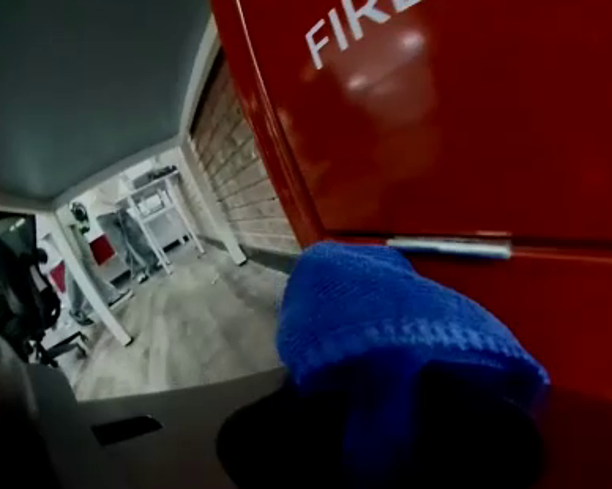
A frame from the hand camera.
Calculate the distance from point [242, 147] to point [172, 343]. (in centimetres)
approx 72.2 centimetres
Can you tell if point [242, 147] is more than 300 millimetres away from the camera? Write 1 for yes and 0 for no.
1
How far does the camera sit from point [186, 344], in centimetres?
80.2 centimetres, roughly.
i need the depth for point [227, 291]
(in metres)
It's roughly 1.063 metres from the lens.
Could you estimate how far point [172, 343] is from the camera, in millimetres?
861 millimetres.
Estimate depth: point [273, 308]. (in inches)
Estimated at 29.4 inches.
